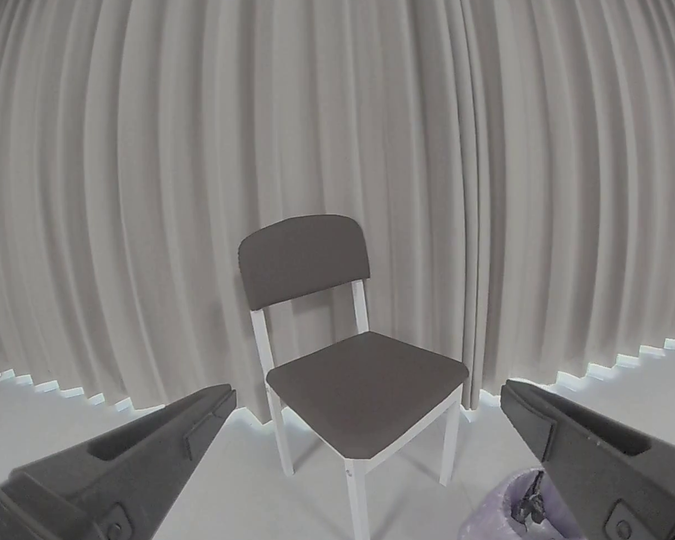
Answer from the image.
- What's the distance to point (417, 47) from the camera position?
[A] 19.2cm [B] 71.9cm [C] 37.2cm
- [B] 71.9cm
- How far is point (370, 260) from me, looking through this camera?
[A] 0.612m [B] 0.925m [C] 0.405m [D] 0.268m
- [B] 0.925m
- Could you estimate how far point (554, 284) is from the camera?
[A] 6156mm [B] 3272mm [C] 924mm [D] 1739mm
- [C] 924mm
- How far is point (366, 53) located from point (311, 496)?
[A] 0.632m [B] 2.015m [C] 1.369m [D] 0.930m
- [C] 1.369m
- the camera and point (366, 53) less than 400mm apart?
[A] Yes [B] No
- [B] No
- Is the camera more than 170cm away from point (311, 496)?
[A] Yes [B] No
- [B] No
